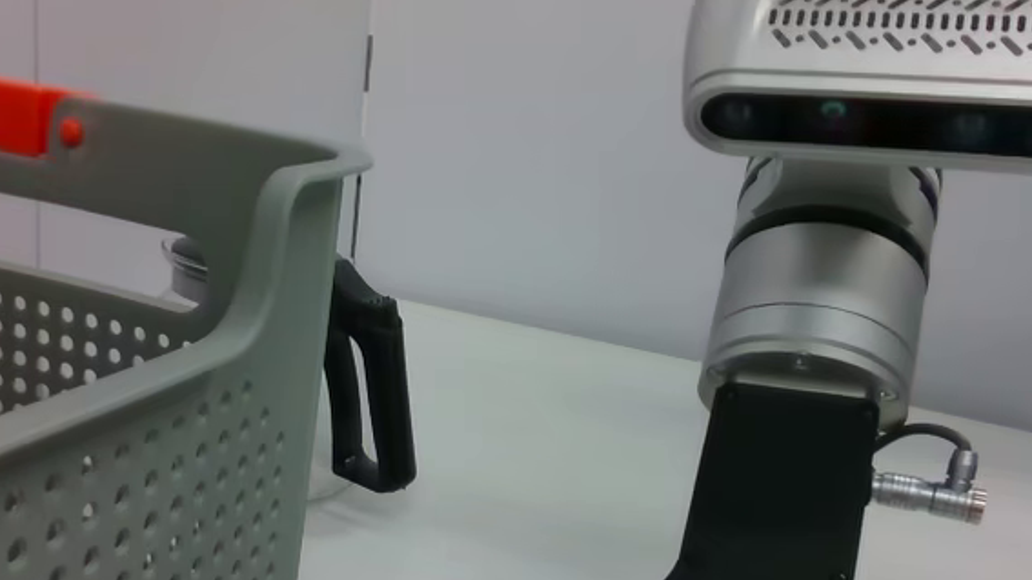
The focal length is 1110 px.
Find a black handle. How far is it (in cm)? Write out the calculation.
Pixel: (364, 315)
Opposite edges: (357, 273), (377, 491)
Size in the image = √((377 - 357)² + (491 - 273)²) = 219 px
Actual size ≈ 10.0 cm
Depth = focal length × actual size / size in the image = 1110 × 10.0 / 219 = 50.7 cm
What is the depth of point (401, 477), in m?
0.507
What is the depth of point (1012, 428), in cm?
78.5
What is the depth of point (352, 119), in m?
0.878
